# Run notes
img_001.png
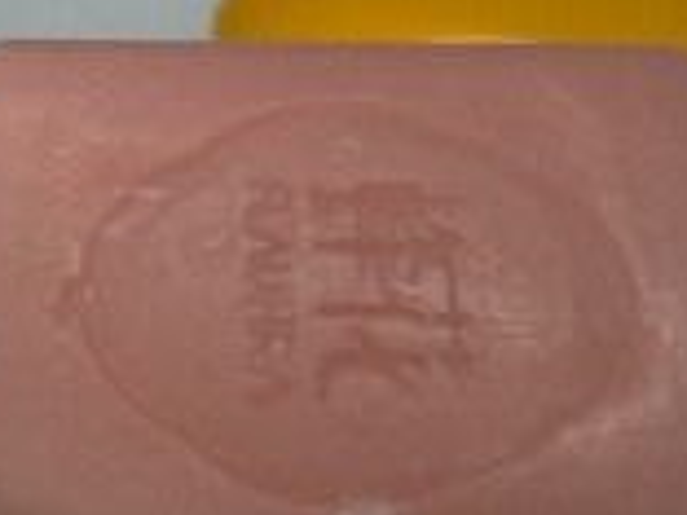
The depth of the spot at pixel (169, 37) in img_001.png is 10.0 inches.
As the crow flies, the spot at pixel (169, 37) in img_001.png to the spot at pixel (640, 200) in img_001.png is 7.6 inches.
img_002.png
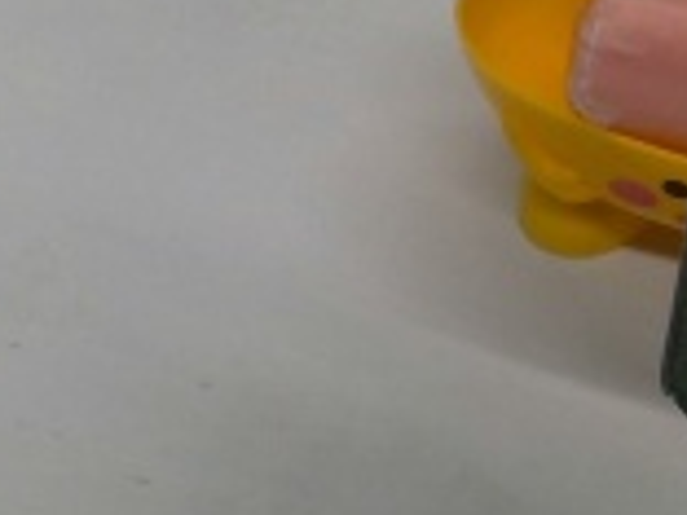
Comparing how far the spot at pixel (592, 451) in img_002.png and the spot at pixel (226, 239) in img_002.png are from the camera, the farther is the spot at pixel (226, 239) in img_002.png.
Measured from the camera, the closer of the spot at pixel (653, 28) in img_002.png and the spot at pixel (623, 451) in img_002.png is the spot at pixel (653, 28) in img_002.png.
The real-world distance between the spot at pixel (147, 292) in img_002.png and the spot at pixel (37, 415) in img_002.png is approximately 1.7 inches.
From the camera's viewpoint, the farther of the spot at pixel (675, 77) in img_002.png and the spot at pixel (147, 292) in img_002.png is the spot at pixel (147, 292) in img_002.png.
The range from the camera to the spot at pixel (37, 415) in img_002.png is 9.2 inches.
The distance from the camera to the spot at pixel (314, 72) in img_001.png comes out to 3.2 inches.
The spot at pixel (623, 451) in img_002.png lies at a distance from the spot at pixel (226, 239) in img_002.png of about 4.3 inches.
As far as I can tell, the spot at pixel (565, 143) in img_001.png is 3.2 inches from the camera.
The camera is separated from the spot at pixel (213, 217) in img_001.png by 3.0 inches.
